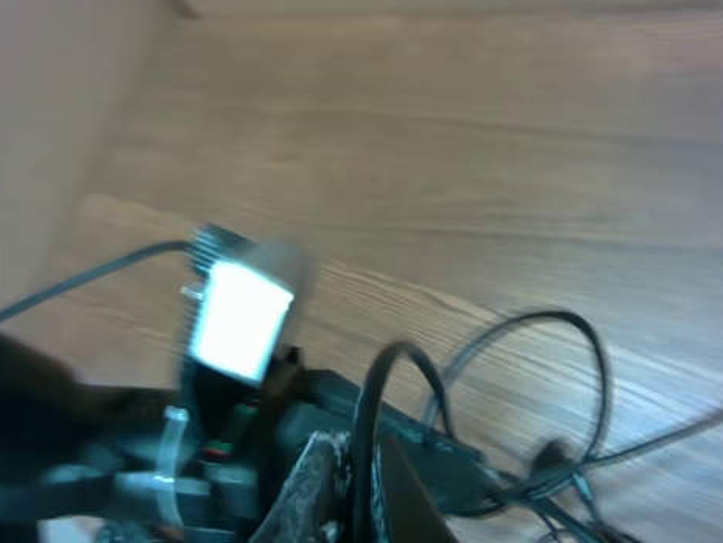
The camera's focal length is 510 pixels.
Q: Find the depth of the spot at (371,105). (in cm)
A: 68cm
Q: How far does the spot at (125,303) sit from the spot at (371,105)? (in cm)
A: 46cm
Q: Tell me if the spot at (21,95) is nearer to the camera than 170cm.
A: yes
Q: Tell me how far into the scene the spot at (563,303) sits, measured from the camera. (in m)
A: 0.48m
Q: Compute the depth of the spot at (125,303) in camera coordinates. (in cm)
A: 76cm
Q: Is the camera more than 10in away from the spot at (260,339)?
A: no
